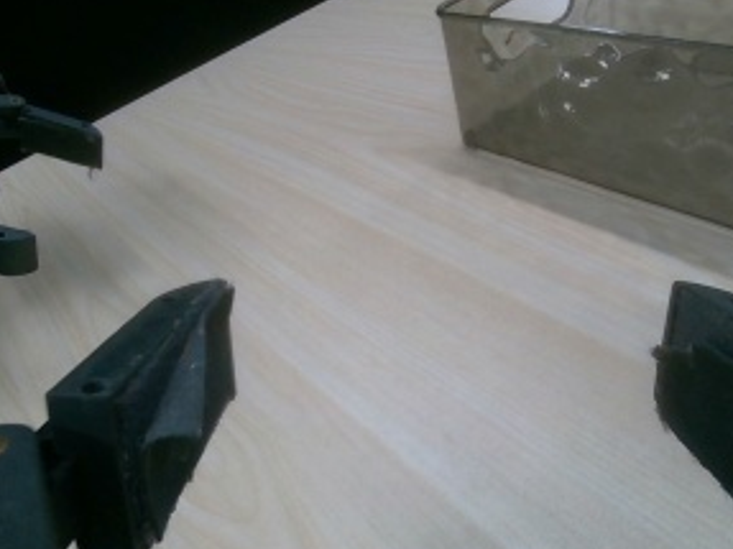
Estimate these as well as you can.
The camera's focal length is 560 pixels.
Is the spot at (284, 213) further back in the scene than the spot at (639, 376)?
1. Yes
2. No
1
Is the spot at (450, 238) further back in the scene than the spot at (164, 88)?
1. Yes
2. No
2
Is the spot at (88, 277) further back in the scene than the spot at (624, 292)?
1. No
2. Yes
2
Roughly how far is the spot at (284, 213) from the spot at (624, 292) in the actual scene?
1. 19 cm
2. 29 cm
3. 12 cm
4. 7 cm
1
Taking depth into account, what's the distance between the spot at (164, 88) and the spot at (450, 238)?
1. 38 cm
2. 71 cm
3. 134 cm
1
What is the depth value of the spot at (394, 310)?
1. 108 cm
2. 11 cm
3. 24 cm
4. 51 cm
3
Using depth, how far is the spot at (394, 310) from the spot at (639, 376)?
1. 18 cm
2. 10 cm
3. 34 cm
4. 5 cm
2
